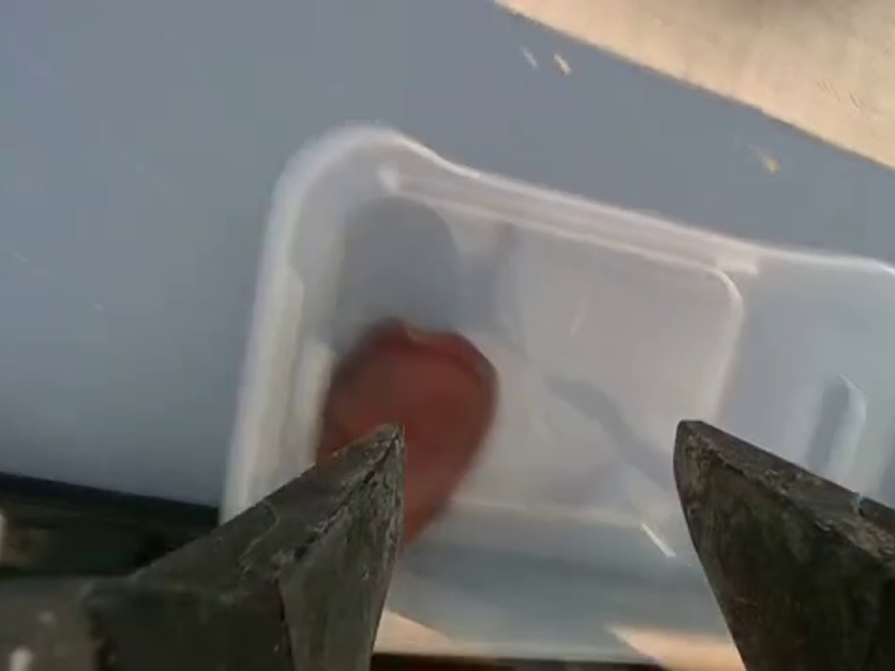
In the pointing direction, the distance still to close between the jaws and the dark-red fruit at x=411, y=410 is 6.9 cm.
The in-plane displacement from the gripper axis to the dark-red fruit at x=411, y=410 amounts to 3.7 cm left and 2.7 cm down.
